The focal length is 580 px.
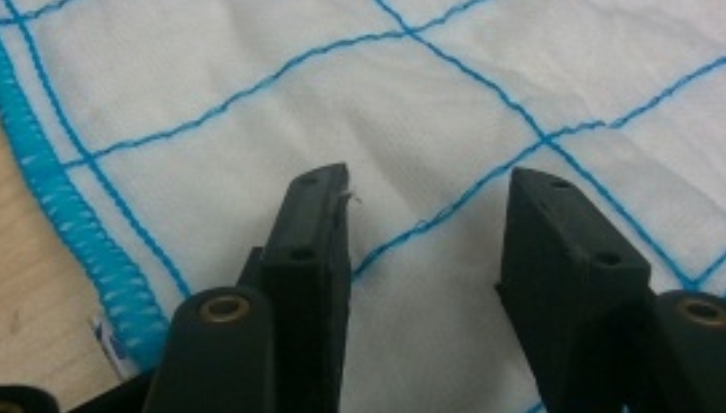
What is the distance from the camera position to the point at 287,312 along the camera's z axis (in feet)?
0.24

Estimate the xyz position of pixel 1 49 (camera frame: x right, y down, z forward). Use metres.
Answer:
(-0.083, -0.036, 0.134)

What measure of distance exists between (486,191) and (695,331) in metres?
0.06

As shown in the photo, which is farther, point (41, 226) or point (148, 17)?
point (148, 17)

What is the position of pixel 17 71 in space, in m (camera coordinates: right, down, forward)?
(-0.078, -0.031, 0.132)

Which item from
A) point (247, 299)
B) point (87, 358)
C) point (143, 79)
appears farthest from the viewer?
point (143, 79)

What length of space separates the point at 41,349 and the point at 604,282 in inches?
3.64

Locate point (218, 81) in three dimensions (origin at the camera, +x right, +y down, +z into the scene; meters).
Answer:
(-0.033, -0.028, 0.133)

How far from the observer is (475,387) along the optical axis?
0.339 feet

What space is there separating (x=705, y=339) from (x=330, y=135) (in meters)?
0.08

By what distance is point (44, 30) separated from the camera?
0.14m

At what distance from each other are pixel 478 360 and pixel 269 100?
2.81 inches

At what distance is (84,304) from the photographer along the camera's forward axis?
0.11 metres

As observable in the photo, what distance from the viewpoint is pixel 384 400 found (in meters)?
0.10

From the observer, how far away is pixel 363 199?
0.12 metres

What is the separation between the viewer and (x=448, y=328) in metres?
0.11

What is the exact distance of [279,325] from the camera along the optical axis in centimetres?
7.5

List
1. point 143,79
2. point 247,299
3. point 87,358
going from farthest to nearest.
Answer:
1. point 143,79
2. point 87,358
3. point 247,299

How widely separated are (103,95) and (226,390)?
9.4 centimetres

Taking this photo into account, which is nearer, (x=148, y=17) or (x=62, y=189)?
(x=62, y=189)

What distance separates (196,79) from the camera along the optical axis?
133 millimetres

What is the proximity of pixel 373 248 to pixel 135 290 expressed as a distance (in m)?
0.04
